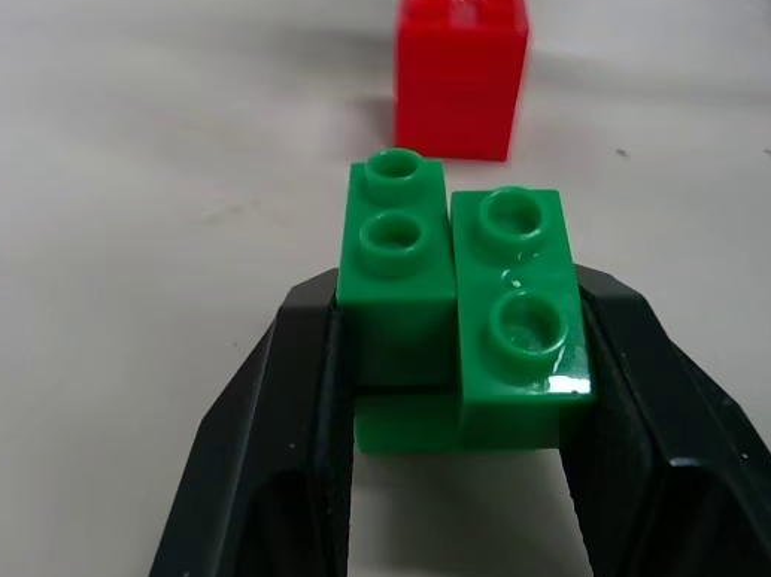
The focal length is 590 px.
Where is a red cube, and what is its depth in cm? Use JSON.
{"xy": [458, 60], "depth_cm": 14.5}
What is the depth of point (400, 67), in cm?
14.9
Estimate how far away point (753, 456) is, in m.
0.062
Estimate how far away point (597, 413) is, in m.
0.070
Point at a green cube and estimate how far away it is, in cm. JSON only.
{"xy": [466, 298], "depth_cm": 7.7}
